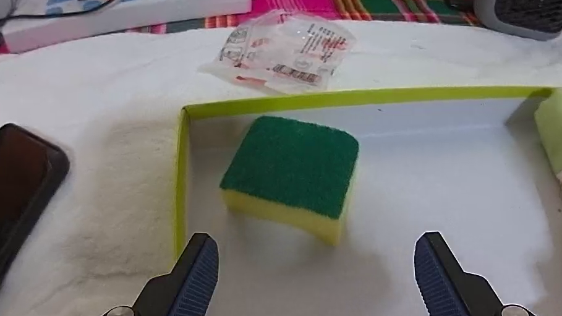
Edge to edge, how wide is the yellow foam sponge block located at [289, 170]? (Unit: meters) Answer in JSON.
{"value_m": 0.054}

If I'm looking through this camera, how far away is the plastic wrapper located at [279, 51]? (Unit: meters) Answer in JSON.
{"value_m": 0.255}

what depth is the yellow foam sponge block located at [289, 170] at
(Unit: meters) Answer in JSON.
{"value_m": 0.168}

